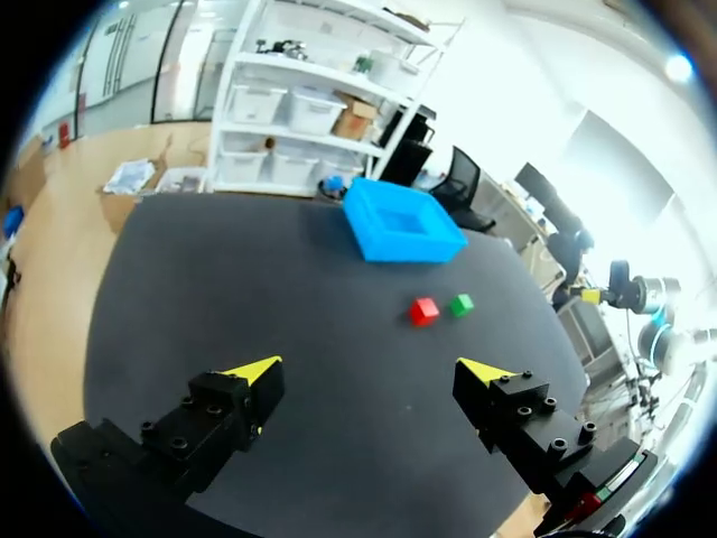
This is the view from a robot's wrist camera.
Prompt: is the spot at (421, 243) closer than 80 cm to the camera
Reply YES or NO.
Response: YES.

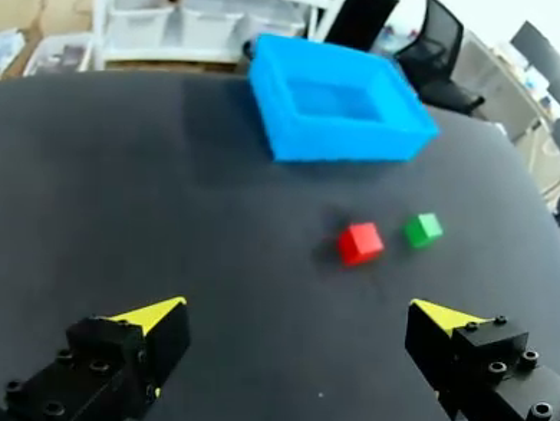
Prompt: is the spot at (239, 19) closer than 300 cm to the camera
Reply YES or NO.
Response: YES.

